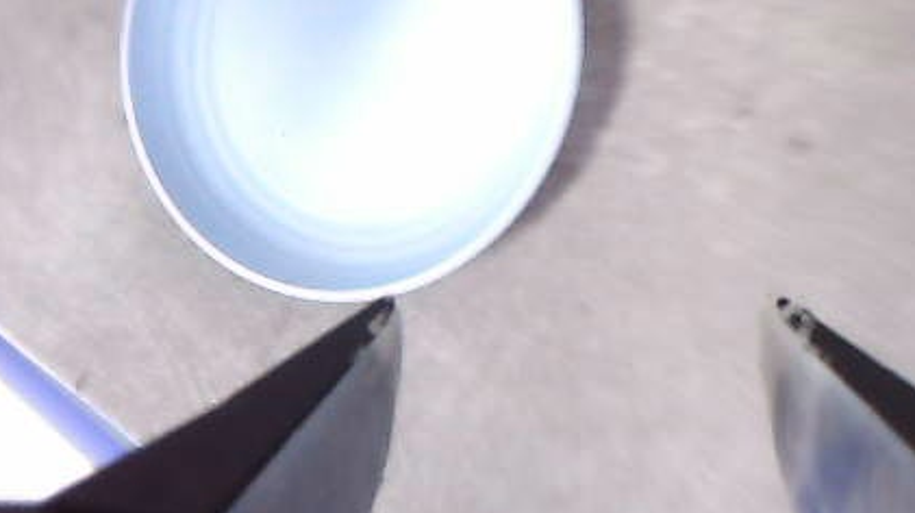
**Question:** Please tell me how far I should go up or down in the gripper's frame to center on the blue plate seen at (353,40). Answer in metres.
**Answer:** The gripper's vertical error to the blue plate seen at (353,40), expressed in its own frame, is 0.039 m down.

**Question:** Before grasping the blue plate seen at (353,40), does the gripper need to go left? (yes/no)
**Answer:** Yes

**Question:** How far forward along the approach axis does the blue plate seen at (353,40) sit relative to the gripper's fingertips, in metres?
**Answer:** Only counting the approach direction, the blue plate seen at (353,40) is forward of the fingertip plane by 0.279 m.

